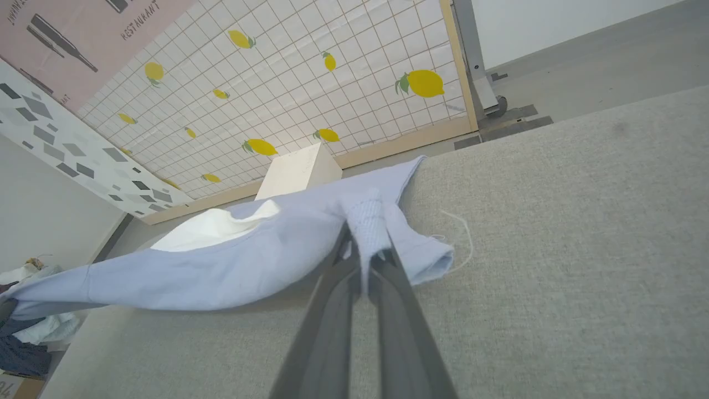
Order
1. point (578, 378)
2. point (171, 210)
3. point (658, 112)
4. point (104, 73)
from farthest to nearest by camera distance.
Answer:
point (171, 210) → point (104, 73) → point (658, 112) → point (578, 378)

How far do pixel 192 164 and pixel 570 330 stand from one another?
126.4 cm

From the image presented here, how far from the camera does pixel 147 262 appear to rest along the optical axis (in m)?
0.292

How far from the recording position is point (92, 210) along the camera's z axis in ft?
5.593

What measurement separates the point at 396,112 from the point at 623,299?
0.720 metres

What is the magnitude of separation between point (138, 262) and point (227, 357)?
0.149 m

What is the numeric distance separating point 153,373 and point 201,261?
0.492 ft

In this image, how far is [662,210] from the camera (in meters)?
0.173

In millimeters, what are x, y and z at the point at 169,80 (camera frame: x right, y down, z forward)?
(-567, -355, 810)

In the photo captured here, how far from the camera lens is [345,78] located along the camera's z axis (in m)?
0.745

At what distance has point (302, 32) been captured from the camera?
2.187 ft

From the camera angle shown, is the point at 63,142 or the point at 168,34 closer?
the point at 168,34

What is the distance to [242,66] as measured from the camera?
0.753 metres

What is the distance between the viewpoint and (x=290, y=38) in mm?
681

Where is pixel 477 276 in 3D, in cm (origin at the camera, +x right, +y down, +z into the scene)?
(9.0, 5.9, 20.2)

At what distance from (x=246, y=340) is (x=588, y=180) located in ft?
1.075

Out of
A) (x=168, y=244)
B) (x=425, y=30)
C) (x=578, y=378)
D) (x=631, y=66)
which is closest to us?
(x=578, y=378)

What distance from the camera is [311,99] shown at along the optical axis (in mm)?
807

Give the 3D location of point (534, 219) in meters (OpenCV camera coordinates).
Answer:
(0.137, 0.017, 0.210)

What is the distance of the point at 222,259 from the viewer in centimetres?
26.9

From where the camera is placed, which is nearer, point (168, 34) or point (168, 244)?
point (168, 244)

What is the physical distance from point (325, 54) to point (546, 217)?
66.4cm
